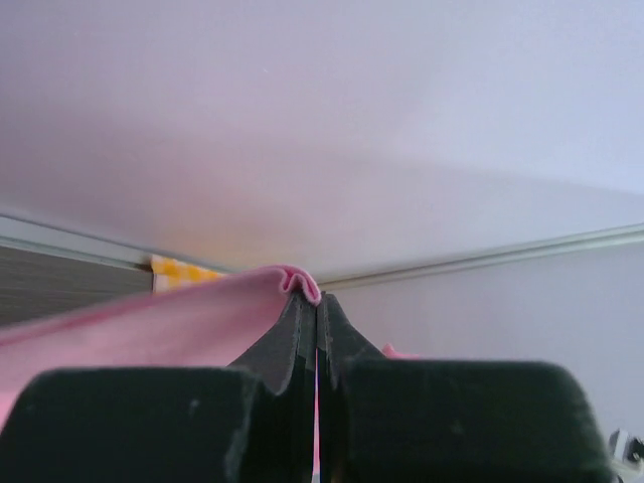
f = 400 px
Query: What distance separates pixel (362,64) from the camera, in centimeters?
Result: Measured from the camera, pixel (362,64) is 25.5 cm away.
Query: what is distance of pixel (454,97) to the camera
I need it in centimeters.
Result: The distance from the camera to pixel (454,97) is 30.1 cm.
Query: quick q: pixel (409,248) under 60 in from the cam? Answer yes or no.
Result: yes
